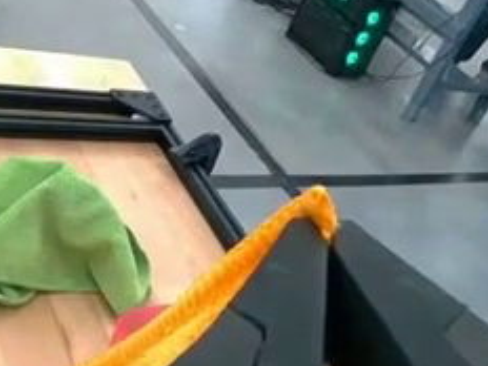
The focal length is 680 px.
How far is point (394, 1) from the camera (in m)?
3.475
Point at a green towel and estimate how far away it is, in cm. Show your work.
Pixel: (17, 234)
Edge pixels: (5, 303), (13, 160)
Size in the image = √((13 - 5)² + (303 - 160)²) = 143 px
Actual size ≈ 11.3 cm
Depth = focal length · actual size / size in the image = 680 · 11.3 / 143 = 53.7 cm
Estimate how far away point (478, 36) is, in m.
3.574
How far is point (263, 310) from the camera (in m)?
0.075
